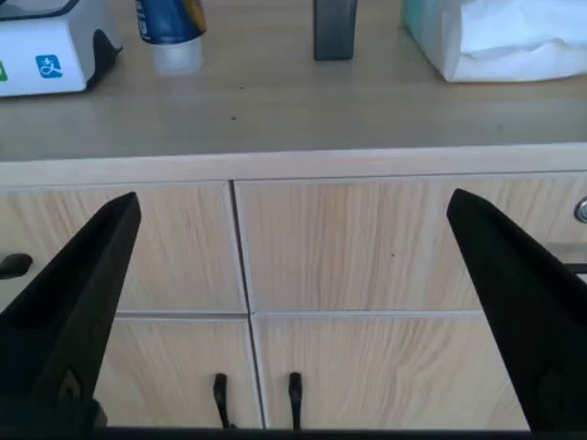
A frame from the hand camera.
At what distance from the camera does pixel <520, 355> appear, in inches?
Approx. 3.6 inches
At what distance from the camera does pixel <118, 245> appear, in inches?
Approx. 4.0 inches
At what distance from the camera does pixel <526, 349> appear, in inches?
Approx. 3.5 inches
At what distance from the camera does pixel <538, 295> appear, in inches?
Approx. 3.4 inches
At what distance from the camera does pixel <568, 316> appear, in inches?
Approx. 3.2 inches
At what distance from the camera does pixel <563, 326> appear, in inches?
Approx. 3.1 inches
